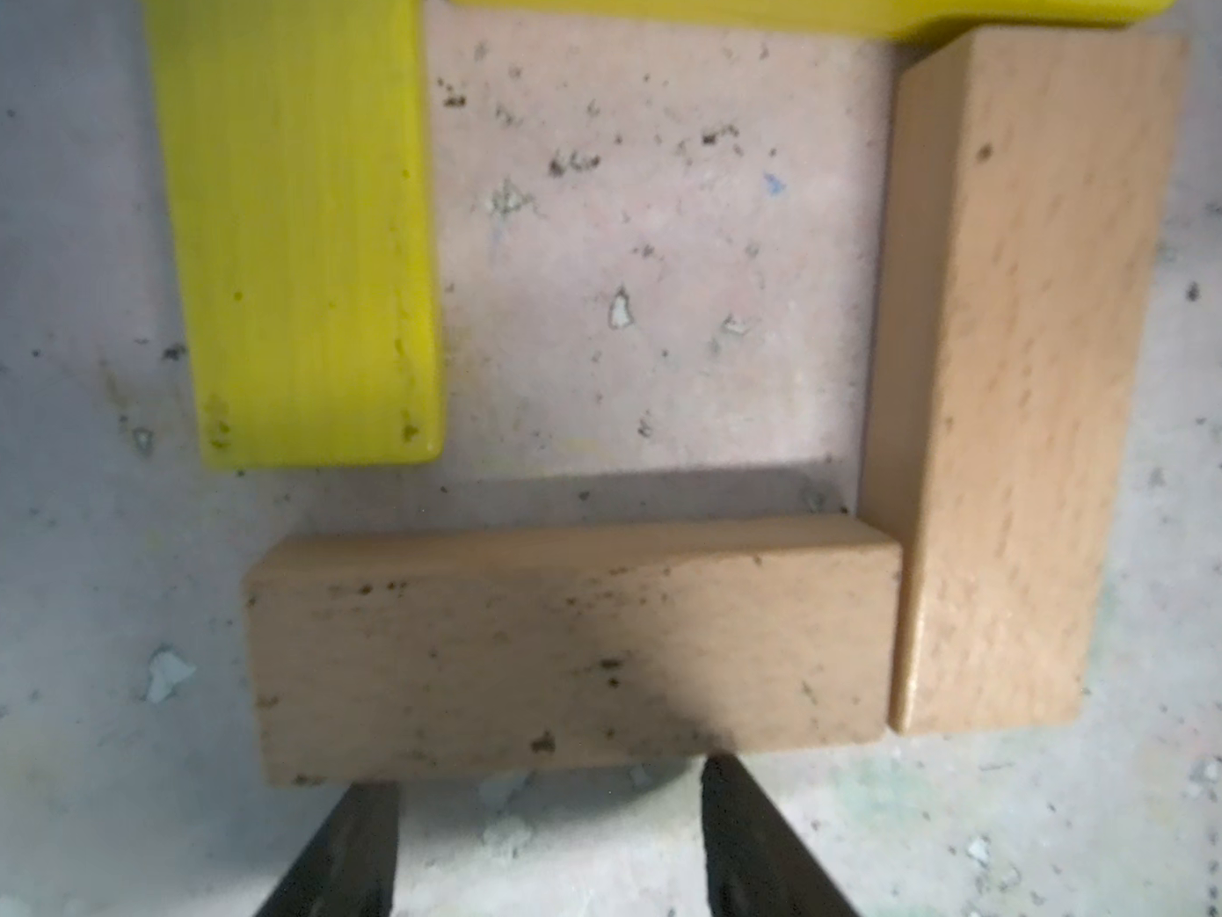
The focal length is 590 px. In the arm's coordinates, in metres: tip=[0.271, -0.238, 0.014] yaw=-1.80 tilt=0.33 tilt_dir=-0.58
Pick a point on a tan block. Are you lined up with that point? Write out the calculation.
Tan block: at (566, 646)
Going straight down, the gripper lands at: (551, 754)
Offset right in the image ≈ 0.001 m
Offset up in the image ≈ 0.024 m
Image right, in the arm's axes = (cos(yaw), sin(yaw)) = (cos(-1.80), sin(-1.80)) = (-0.227, -0.974)
Image up, in the arm's axes = (-sin(yaw), cos(yaw)) = (0.974, -0.227)
Move = offset right × image right + offset up × image up = 0.001 × (-0.227, -0.974) + 0.024 × (0.974, -0.227) = (0.023, -0.006) m
New position = tip + move = (0.271, -0.238) + (0.023, -0.006) = (0.294, -0.244) m
Length of the move = √(0.023² + (-0.006)²) = 0.024 m
Lined up (within 0.02 m)? 0.024 ≥ 0.02, so no
